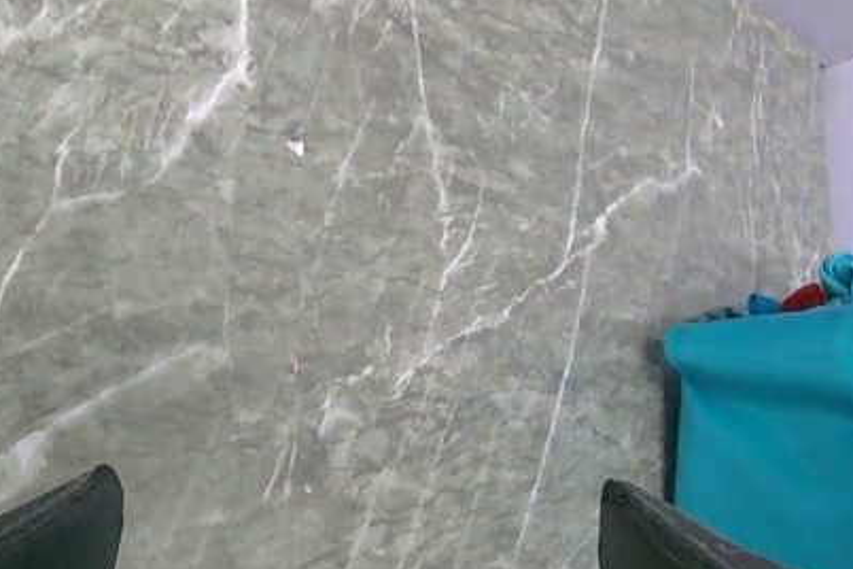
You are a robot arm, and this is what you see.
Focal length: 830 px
**I'm aiming for the teal cloth at column 843, row 432: left or right from here?**
Right.

**How far from the camera would you say the teal cloth at column 843, row 432 is?**
18.3 inches.

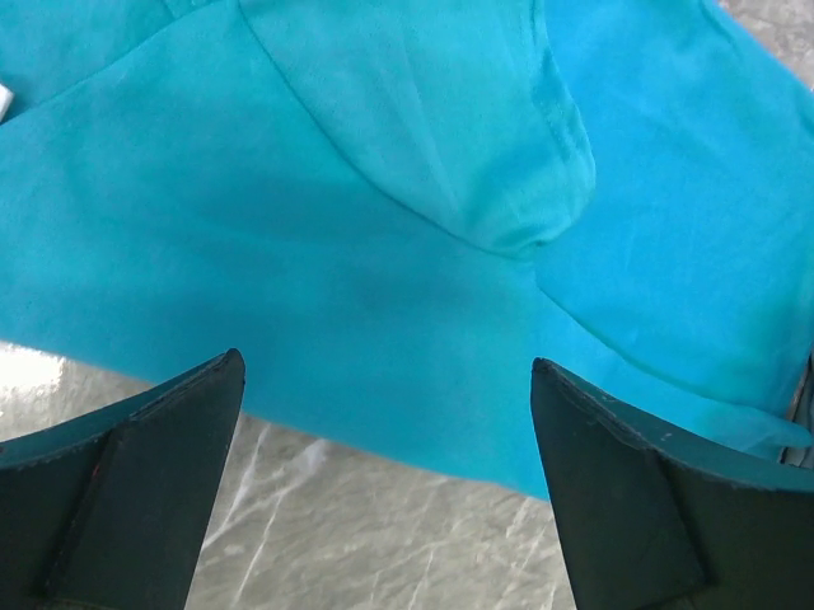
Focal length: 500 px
**I'm aiming for the teal cloth at column 335, row 189: left or right from here?**
Left.

**How far from the camera would you say the teal cloth at column 335, row 189 is?**
8.3 inches.

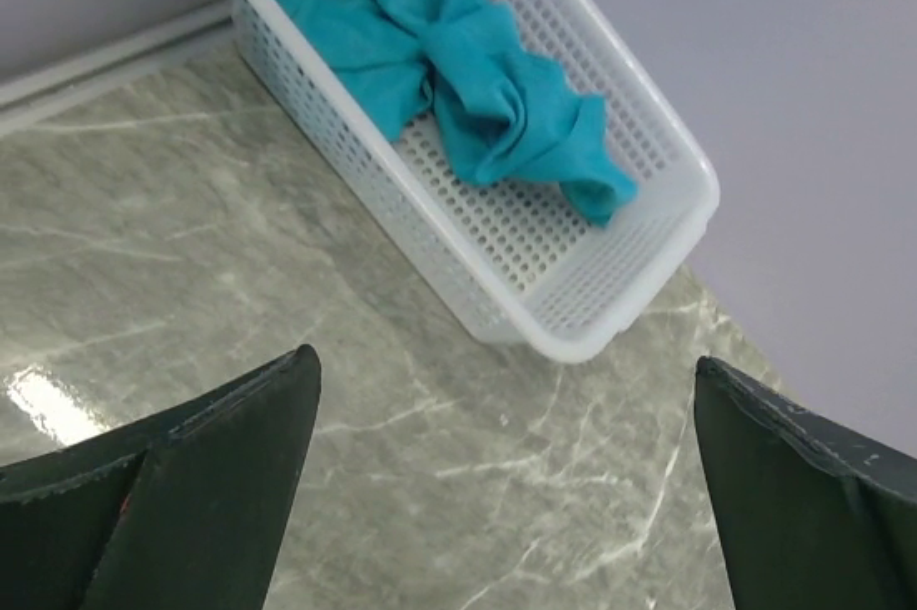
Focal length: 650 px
**I'm aiming for the teal cloth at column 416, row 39: left or right from here?**
Left.

**How far from the camera would you say the teal cloth is?**
19.8 inches.

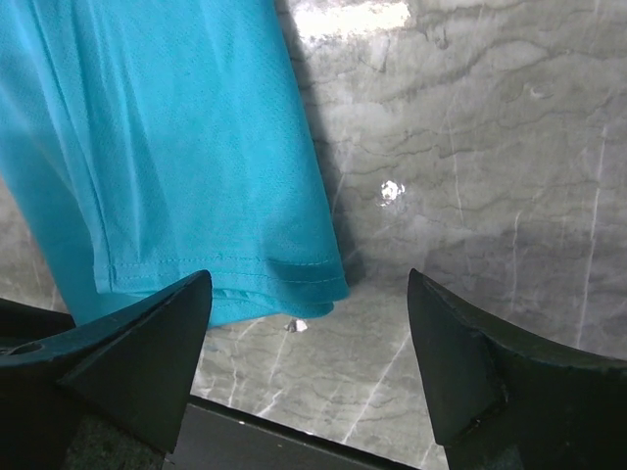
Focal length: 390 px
**I'm aiming for the teal cloth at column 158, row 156: left or right from here?**
Left.

**How far from the camera would you say the teal cloth is?**
7.2 inches.

